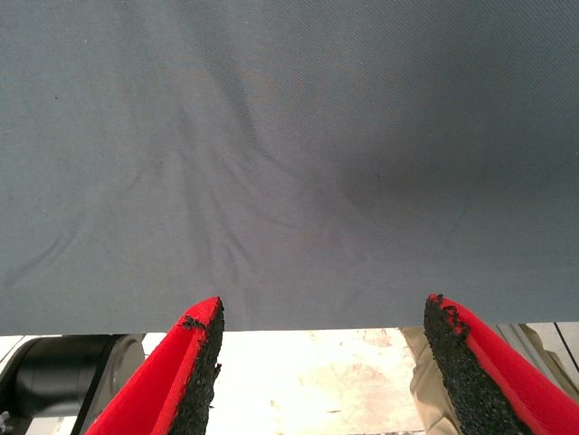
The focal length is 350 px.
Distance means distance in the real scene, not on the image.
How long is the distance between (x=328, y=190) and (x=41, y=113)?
159 mm

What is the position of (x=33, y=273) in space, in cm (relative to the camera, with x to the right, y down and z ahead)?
(-18.2, 4.2, 24.0)

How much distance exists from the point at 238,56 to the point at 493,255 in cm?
20.7

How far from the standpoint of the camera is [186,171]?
0.653 feet

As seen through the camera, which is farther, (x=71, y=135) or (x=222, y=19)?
(x=71, y=135)

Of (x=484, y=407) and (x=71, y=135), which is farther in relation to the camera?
(x=71, y=135)

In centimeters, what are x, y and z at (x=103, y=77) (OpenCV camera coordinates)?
(-9.4, -6.6, 16.9)

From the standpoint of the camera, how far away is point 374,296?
0.26m

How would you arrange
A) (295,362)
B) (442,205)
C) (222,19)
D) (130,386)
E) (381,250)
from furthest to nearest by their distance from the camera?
1. (295,362)
2. (381,250)
3. (442,205)
4. (222,19)
5. (130,386)

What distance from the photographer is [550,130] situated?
0.19 meters

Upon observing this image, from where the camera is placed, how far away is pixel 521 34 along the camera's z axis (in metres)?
0.16

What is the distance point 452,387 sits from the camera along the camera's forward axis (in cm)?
7.9

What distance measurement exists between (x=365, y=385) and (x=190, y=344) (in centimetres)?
204.7

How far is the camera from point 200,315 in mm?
80

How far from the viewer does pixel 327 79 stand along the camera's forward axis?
172 mm

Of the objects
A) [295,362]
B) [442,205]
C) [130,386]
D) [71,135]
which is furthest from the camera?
[295,362]

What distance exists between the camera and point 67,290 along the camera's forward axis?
24.9 centimetres

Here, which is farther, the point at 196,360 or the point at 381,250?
the point at 381,250

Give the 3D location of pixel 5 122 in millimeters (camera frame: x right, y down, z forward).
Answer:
(-152, -47, 181)

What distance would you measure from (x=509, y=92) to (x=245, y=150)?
142mm

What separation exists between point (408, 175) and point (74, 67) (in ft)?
0.60

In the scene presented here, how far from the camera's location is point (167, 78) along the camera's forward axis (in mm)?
170

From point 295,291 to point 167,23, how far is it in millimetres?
183
